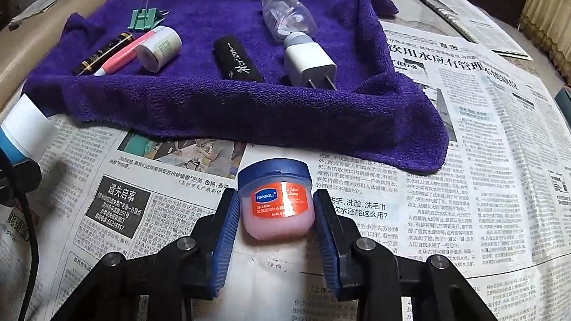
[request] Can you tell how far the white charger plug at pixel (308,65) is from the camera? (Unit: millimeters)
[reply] Approximately 153 mm.
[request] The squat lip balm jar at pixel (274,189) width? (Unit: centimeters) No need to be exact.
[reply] Approximately 3 cm.
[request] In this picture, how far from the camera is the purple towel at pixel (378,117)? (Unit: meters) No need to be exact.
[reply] Approximately 0.13 m.
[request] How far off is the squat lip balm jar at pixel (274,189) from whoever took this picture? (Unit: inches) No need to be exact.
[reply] Approximately 4 in.
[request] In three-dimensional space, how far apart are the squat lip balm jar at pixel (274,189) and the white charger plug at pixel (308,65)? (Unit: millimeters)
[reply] Approximately 82 mm.
